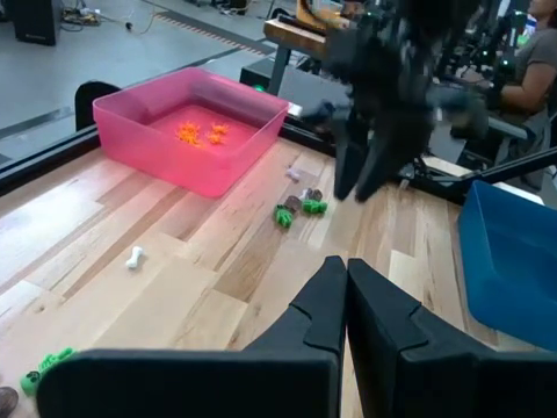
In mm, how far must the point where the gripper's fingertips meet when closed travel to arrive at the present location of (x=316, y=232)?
371

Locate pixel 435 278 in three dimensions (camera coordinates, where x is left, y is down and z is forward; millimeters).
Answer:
(-199, 87, 458)

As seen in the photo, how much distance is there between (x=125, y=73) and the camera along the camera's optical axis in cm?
300.6

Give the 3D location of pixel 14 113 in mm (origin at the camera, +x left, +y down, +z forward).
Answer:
(1433, -522, 2186)

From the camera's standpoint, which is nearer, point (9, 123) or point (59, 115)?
point (9, 123)

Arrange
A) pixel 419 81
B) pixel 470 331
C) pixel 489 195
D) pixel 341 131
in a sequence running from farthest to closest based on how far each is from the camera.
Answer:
pixel 489 195 > pixel 470 331 > pixel 341 131 > pixel 419 81

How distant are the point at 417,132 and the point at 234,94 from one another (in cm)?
43.7

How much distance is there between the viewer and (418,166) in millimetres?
653

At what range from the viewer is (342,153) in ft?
1.12

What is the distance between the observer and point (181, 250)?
400mm

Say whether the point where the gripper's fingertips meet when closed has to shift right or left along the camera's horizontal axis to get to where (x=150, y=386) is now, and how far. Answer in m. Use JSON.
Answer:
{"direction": "left", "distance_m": 0.032}

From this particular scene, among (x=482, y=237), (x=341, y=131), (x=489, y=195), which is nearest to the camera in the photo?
(x=341, y=131)

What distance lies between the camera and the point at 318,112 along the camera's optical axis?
0.38 meters

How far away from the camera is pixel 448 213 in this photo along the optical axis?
0.60 meters

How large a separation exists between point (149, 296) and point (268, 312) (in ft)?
0.36

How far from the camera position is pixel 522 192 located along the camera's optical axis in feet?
2.43

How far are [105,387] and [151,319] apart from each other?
0.31m

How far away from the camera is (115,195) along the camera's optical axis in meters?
0.45

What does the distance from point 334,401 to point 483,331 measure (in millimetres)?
445

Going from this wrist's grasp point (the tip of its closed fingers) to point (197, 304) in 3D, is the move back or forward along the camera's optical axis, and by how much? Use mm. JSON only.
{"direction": "forward", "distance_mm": 242}

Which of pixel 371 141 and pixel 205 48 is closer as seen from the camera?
pixel 371 141

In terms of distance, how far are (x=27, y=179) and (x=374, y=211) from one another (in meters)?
0.43

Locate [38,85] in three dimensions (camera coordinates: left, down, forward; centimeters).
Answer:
(150.0, -77.8, 250.9)

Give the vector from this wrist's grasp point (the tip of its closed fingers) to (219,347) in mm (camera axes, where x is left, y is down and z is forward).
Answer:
(69, 96, 212)

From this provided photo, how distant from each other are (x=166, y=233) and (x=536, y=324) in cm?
41.1

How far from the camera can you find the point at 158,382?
3.5 cm

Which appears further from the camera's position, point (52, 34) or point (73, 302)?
point (52, 34)
